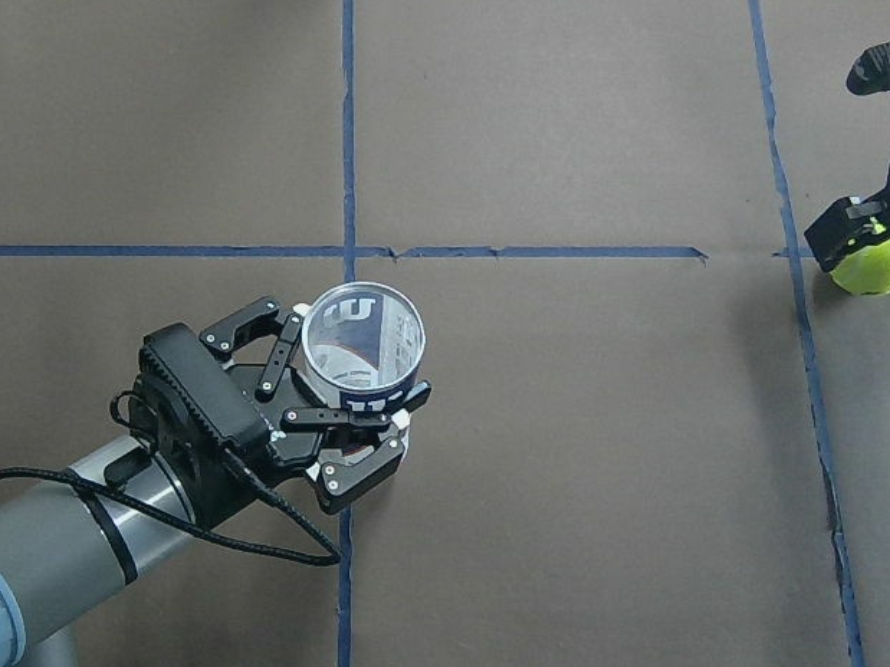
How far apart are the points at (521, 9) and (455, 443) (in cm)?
45.4
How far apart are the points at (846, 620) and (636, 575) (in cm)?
16.6
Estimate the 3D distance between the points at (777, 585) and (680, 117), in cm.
43.8
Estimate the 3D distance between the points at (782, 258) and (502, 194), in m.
0.256
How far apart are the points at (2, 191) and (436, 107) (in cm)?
41.0
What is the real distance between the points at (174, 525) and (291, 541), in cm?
25.4
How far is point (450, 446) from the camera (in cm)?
83.4
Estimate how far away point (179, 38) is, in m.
0.979
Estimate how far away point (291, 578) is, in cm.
79.4
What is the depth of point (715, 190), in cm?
92.9
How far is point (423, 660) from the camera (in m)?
0.771
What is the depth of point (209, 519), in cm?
57.3
